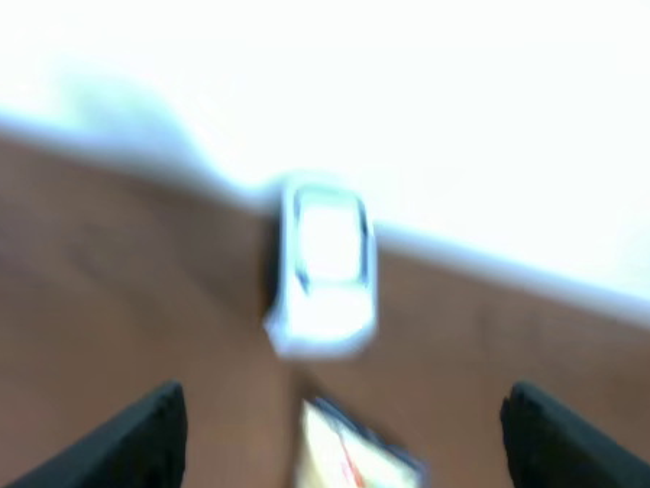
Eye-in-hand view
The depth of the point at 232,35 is 33.6 centimetres.
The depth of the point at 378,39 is 33.9 centimetres.
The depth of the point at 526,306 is 60.7 centimetres.
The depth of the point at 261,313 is 41.8 centimetres.
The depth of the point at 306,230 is 38.6 centimetres.
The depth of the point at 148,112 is 40.2 centimetres.
